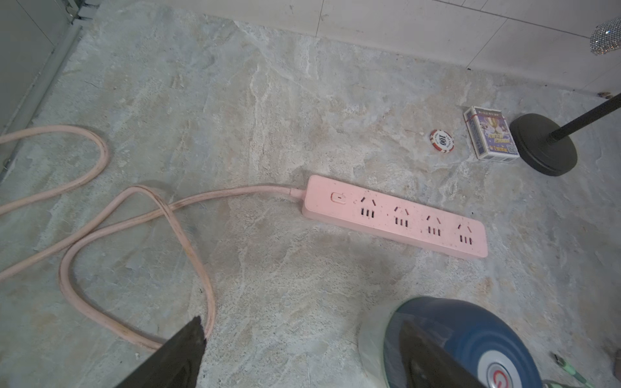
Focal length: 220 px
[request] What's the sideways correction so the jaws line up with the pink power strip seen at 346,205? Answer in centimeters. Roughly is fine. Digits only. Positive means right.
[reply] 5
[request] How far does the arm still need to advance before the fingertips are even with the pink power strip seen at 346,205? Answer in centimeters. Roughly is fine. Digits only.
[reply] 15
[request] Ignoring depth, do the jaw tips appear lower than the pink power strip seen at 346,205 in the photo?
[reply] yes
